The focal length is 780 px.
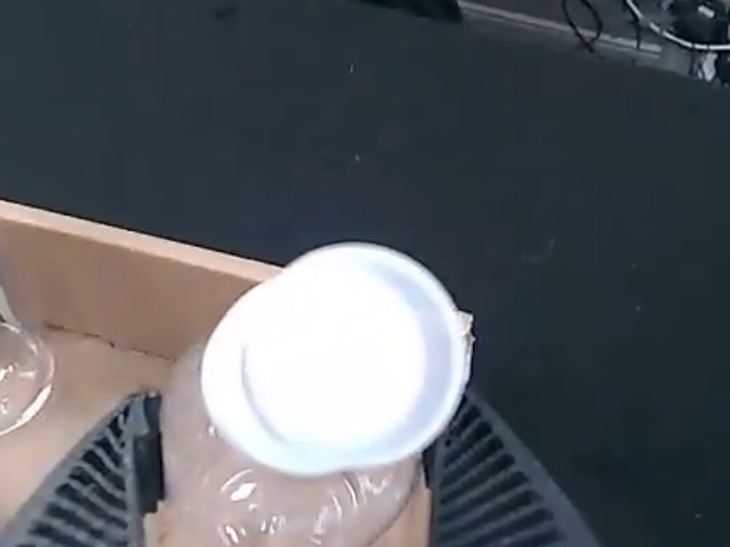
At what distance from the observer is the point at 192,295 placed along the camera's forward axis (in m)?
0.20

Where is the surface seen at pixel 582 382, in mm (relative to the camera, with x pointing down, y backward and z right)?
(32, -234, 65)

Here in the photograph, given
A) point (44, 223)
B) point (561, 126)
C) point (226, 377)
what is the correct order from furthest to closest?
point (561, 126), point (44, 223), point (226, 377)

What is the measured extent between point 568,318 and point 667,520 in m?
0.07

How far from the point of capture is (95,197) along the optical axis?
0.870ft

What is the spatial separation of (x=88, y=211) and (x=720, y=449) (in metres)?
0.21

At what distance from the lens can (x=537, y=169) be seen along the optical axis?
0.28 meters

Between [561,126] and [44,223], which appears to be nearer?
[44,223]

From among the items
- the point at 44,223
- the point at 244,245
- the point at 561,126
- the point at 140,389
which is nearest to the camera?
the point at 44,223

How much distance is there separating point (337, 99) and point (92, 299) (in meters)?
0.13

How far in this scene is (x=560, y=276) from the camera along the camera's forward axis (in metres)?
0.26

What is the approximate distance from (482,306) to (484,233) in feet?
0.09

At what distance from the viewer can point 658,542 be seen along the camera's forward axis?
208mm

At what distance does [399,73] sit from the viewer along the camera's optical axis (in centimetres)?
30.6

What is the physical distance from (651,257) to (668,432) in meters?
0.06

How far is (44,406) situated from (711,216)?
22.3cm

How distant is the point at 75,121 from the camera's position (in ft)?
0.93

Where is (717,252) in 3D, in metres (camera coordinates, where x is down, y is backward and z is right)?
(-0.007, -0.264, 0.116)

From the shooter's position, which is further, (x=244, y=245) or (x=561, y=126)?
(x=561, y=126)

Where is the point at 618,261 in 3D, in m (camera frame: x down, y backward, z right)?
(-0.004, -0.260, 0.083)

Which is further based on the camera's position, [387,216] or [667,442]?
[387,216]

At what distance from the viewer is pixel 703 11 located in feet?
4.43

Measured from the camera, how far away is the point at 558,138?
29.0 centimetres
